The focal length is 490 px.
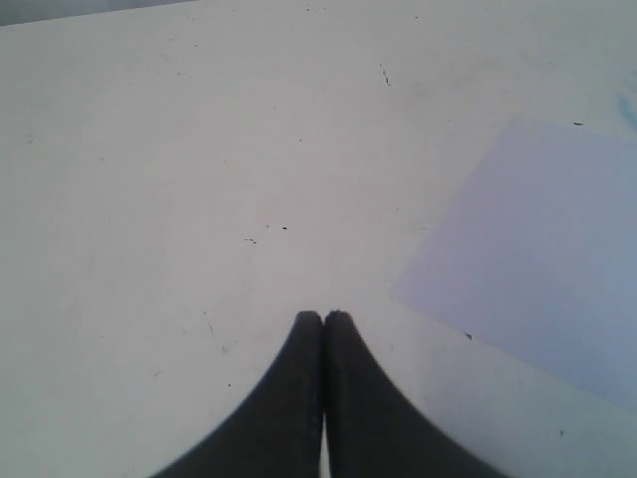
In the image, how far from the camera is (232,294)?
0.29 meters

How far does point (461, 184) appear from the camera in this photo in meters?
0.34

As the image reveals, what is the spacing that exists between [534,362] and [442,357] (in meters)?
0.04

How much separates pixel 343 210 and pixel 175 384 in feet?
0.50

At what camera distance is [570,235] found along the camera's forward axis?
0.30 meters

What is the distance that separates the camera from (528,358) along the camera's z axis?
246mm

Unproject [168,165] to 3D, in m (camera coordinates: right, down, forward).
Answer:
(-0.117, -0.040, 0.388)

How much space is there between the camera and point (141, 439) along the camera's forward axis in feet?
0.75

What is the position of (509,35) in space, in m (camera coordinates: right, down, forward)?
(0.192, -0.181, 0.494)

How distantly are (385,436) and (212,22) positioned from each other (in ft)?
1.93

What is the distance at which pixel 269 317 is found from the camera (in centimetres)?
27.5

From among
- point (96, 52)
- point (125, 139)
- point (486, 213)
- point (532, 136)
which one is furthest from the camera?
point (96, 52)

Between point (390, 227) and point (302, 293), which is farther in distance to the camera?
point (390, 227)

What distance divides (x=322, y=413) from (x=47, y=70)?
0.56 metres

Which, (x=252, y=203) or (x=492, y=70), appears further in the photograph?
(x=492, y=70)

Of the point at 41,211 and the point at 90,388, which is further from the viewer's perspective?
the point at 41,211

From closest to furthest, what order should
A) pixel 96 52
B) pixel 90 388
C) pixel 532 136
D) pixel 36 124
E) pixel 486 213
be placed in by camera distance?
1. pixel 90 388
2. pixel 486 213
3. pixel 532 136
4. pixel 36 124
5. pixel 96 52

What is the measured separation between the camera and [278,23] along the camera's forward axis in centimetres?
56.5

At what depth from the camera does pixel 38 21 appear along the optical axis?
65.1cm

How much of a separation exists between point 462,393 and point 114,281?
0.21 meters

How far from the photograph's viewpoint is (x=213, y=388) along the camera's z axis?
0.25m

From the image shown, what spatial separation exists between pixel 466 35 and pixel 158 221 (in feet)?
1.18

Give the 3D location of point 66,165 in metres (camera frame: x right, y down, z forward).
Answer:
(-0.203, -0.041, 0.400)
